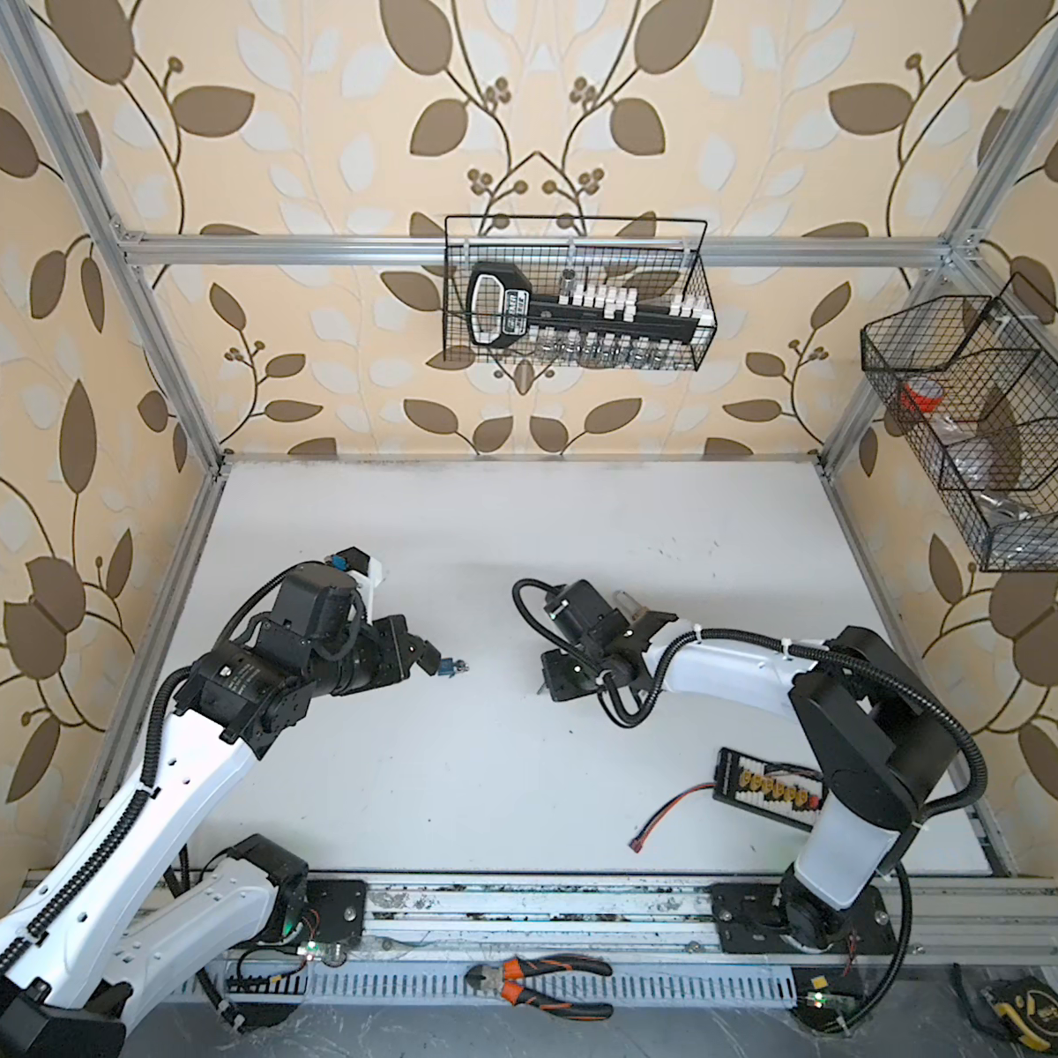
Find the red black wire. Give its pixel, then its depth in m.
(657, 816), 0.823 m
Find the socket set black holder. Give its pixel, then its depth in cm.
(599, 316), 84.0 cm
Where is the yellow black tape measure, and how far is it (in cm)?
(1037, 1014), 66.5 cm
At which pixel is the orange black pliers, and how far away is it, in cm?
(504, 979), 70.3 cm
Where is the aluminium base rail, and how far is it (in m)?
(649, 942), 0.741 m
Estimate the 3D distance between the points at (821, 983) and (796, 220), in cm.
96.0
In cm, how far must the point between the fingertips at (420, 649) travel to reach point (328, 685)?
16.8
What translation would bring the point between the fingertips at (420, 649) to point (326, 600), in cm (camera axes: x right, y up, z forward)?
-6.3, 7.8, -18.7
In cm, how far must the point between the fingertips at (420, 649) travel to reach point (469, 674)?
22.7
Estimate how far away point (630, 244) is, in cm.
92.0
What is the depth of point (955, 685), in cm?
95.2
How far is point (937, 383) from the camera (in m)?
0.880
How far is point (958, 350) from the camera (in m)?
0.886
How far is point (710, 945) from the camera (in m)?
0.743
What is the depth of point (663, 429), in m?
1.221
